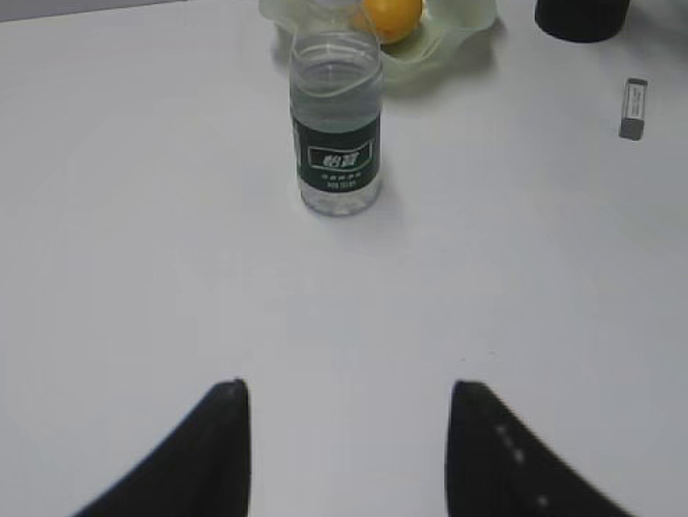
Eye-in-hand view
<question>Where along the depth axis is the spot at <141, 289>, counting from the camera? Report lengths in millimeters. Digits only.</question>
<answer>443</answer>
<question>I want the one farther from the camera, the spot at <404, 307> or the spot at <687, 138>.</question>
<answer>spot at <687, 138></answer>
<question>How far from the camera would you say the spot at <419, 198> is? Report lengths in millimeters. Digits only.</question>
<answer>491</answer>
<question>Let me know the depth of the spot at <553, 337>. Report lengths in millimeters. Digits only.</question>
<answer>410</answer>
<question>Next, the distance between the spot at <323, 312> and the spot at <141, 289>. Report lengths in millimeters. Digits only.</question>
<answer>121</answer>
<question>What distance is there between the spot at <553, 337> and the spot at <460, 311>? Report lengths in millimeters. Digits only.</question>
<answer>56</answer>
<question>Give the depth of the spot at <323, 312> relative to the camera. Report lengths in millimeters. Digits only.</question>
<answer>427</answer>
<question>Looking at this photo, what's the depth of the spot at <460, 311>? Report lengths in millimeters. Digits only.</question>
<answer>424</answer>
